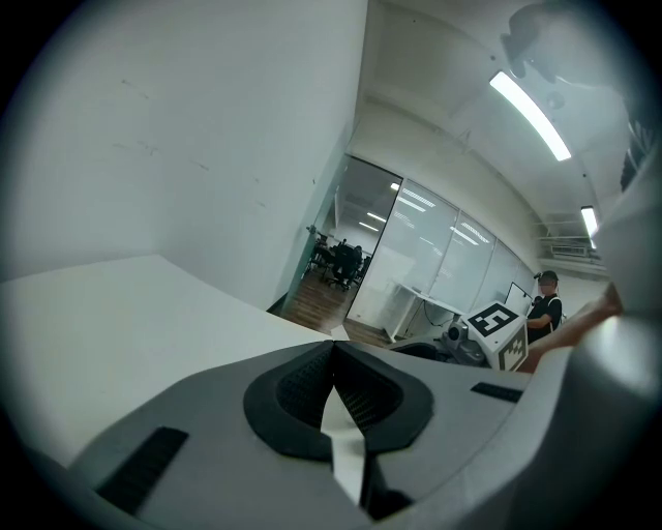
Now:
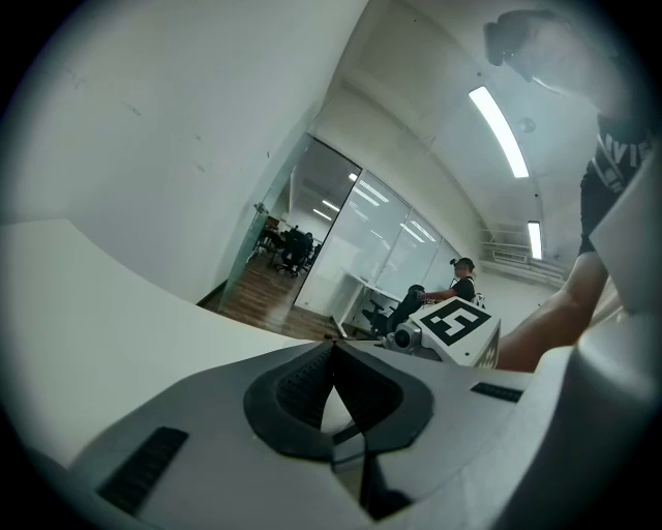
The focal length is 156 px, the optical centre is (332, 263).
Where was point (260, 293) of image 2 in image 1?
[314, 306]
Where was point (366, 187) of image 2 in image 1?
[410, 195]
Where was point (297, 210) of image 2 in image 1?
[343, 225]
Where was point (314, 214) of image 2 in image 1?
[361, 227]
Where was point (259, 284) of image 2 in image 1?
[313, 297]
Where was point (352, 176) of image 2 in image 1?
[394, 186]
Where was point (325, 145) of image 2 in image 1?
[363, 161]
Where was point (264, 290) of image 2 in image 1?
[317, 303]
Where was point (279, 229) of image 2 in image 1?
[328, 244]
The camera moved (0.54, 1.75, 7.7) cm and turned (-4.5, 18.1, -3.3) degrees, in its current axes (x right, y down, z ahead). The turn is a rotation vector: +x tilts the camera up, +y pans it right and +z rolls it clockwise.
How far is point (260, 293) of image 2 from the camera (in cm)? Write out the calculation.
In image 1: (314, 306)
Lens distortion: small
Corrected for the turn = (314, 306) rotated by (4.5, -18.1, 3.3) degrees = (259, 294)
Disparity in x = 259 - 260 = -1 px, too small to triangulate
Depth ~ 202.8 cm
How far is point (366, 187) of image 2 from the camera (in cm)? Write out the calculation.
In image 1: (410, 195)
Lens distortion: too large to triangulate
Depth ~ 230.3 cm
